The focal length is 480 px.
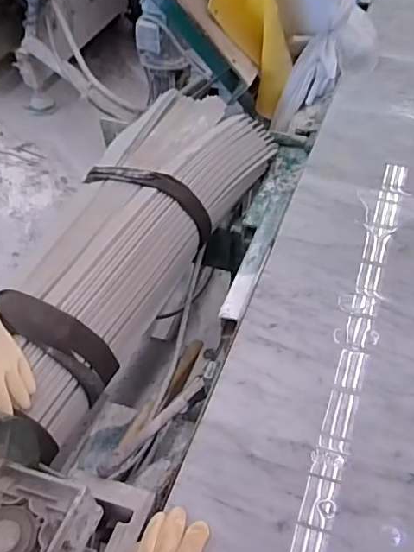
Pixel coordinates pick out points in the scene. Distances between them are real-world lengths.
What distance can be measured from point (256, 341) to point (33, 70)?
93.21 inches

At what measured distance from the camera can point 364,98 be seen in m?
1.317

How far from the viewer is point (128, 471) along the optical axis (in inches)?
34.55

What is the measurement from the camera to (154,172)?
110.6 centimetres

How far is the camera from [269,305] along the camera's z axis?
2.691 feet

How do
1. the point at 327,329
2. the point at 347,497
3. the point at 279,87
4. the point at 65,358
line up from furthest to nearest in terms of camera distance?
the point at 279,87
the point at 65,358
the point at 327,329
the point at 347,497

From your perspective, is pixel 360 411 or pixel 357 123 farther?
pixel 357 123

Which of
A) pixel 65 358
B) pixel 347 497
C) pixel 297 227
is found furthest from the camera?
pixel 297 227

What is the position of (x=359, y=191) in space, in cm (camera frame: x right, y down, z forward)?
(32.3, -17.0, 104.6)

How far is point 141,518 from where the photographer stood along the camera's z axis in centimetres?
62.0

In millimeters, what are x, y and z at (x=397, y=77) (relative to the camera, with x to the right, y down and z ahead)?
(516, -516, 1385)

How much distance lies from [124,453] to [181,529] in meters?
0.167

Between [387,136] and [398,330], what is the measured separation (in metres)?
0.580

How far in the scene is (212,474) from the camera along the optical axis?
60.4 centimetres

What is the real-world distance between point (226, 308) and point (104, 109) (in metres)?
1.793

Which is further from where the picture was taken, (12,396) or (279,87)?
(279,87)

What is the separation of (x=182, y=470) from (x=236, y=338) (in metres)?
0.238

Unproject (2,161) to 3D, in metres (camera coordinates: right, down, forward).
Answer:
(-0.927, -0.491, 2.495)

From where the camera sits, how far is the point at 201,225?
3.668 ft

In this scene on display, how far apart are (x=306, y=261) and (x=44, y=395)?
51.9 cm

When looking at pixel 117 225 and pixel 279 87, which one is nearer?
pixel 117 225

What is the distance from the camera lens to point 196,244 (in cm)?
112.1

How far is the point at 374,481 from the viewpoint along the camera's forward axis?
58.3 cm
